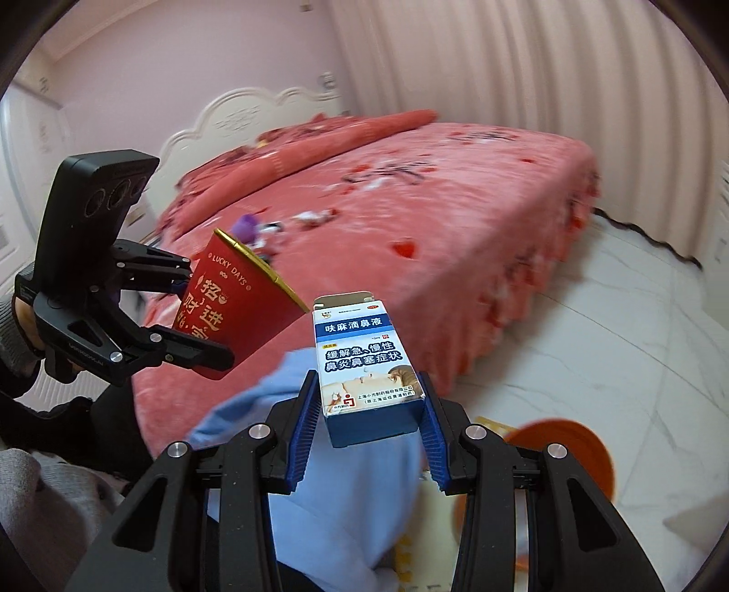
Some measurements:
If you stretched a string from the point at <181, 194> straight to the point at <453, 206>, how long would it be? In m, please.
Approximately 1.513 m
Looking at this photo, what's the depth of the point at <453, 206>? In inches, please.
Approximately 19.7 in
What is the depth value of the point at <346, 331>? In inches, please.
Approximately 5.1 in
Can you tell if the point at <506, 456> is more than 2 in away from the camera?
Yes
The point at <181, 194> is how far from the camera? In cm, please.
Approximately 126.9 cm
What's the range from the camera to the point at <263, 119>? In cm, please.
Approximately 184.8 cm
